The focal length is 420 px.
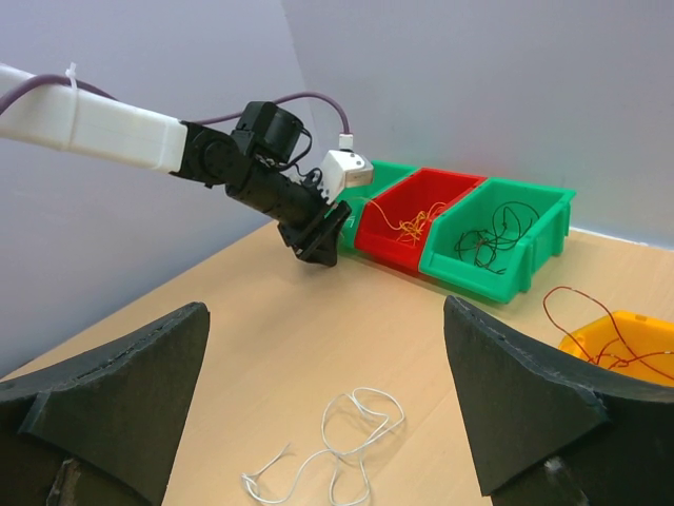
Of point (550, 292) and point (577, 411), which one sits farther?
point (550, 292)

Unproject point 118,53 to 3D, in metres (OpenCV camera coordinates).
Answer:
(-0.334, -0.305, 0.622)

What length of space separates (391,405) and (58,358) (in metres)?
0.495

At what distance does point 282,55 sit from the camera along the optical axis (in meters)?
0.808

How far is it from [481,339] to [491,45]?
55.4cm

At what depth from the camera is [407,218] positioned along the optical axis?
0.669 m

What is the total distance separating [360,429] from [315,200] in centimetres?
28.8

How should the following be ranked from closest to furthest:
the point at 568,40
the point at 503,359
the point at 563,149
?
the point at 503,359 < the point at 568,40 < the point at 563,149

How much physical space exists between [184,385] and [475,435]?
0.284 ft

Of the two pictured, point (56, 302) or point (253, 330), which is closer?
point (253, 330)

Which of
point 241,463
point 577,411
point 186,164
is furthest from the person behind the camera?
point 186,164

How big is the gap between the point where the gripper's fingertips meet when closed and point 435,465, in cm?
26.6

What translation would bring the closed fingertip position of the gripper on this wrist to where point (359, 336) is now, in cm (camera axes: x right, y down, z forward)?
(3.0, 7.8, 34.7)

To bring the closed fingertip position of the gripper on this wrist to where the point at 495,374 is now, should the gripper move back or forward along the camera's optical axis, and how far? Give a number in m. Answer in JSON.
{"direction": "back", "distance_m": 0.048}

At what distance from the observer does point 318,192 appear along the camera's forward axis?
0.557 meters

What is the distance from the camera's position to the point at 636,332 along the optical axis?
33.2cm

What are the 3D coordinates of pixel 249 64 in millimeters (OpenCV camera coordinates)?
(-167, -352, 766)

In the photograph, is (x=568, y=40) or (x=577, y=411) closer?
(x=577, y=411)

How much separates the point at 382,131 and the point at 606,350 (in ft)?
1.774

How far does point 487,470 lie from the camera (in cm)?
10.8

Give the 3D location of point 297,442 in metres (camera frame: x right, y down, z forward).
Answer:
(-0.040, 0.177, 0.393)

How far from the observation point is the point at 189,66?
0.696 meters

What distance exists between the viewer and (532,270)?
1.617 ft

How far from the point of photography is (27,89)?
0.319m

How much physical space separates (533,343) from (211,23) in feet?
2.552

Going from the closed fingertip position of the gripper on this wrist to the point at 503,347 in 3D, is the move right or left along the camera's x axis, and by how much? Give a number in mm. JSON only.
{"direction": "right", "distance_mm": 44}

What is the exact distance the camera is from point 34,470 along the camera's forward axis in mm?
65
